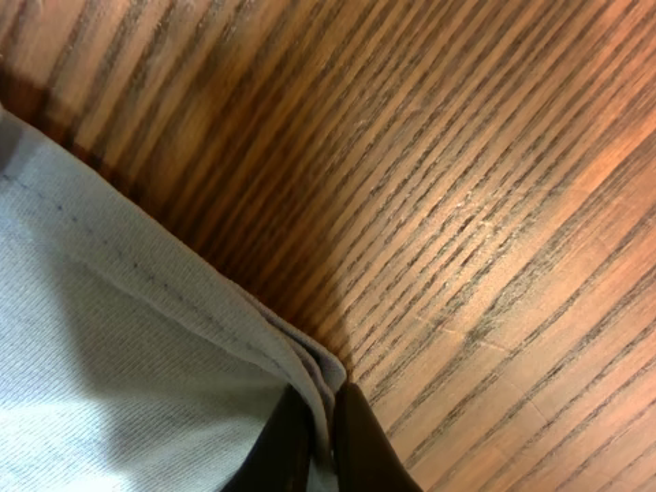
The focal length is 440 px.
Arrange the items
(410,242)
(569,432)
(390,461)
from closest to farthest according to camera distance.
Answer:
(390,461) → (410,242) → (569,432)

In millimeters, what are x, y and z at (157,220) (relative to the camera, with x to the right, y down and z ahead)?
(-30, -5, 78)

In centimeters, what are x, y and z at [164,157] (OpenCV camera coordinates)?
(-2.7, -1.5, 7.4)

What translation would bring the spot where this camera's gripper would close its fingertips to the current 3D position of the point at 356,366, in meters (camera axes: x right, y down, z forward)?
(0.008, -0.009, 0.000)

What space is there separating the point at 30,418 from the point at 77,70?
0.235ft

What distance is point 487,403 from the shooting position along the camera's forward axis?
0.339 feet

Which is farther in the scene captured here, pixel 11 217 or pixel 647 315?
pixel 647 315

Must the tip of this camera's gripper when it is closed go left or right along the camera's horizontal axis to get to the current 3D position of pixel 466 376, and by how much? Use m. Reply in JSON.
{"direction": "right", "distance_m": 0.033}

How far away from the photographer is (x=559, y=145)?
3.14 inches

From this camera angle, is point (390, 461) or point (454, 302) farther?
point (454, 302)

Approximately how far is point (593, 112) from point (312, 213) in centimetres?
5.3

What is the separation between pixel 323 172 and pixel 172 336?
0.141ft

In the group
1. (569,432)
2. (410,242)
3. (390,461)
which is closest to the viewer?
(390,461)

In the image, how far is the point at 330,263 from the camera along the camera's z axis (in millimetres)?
85

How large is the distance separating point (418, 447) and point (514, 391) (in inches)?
1.03

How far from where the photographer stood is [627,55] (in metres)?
0.07

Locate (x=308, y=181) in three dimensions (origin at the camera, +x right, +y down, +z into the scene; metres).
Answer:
(-0.004, -0.011, 0.078)

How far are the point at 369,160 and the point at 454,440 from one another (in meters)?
0.07

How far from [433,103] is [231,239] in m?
0.04

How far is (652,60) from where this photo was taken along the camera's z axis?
7.5 cm

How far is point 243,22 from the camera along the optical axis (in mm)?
67

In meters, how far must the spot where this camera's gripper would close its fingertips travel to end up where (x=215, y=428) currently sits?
0.02

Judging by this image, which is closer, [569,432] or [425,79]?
[425,79]

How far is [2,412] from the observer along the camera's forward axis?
90 millimetres

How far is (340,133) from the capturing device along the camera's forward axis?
7.5 centimetres

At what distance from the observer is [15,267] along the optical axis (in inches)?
3.04
